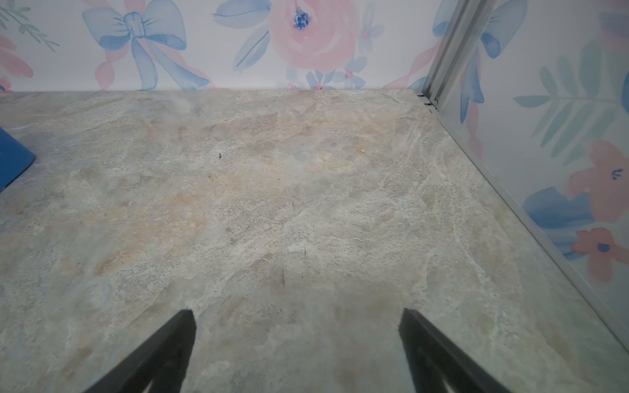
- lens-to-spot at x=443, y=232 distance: 20.8 cm
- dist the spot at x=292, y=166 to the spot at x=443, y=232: 16.8 cm
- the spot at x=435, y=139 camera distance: 30.1 cm
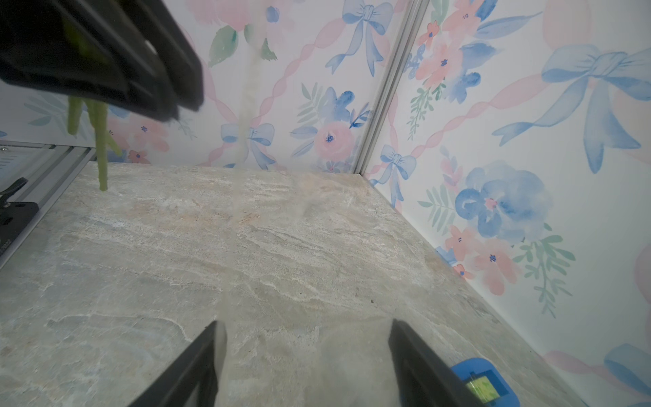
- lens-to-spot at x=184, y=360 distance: 7.5 cm
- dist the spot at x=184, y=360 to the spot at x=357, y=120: 72.0 cm
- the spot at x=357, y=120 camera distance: 70.8 cm
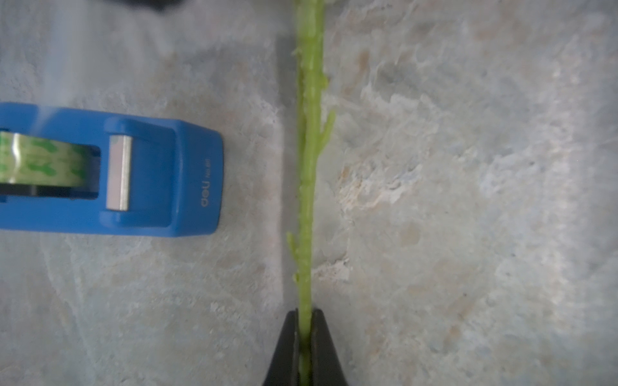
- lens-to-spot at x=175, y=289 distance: 12.3 cm
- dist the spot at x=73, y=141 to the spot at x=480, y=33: 16.7 cm
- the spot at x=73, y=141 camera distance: 9.3 cm
